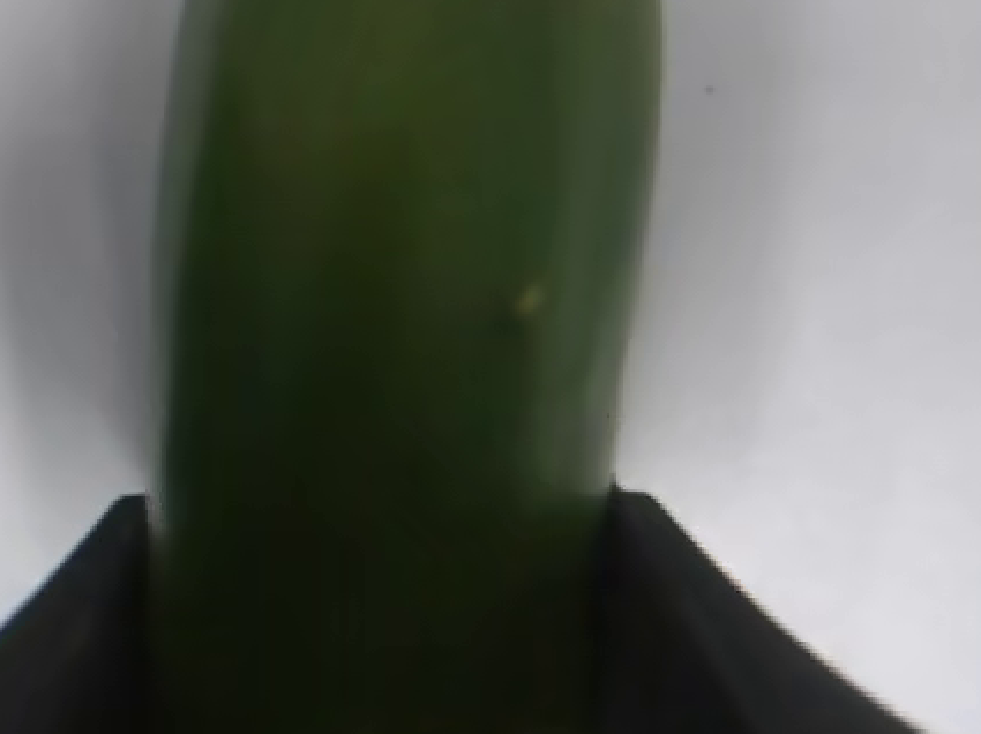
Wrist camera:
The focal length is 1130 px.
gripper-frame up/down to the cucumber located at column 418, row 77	up by 5 centimeters
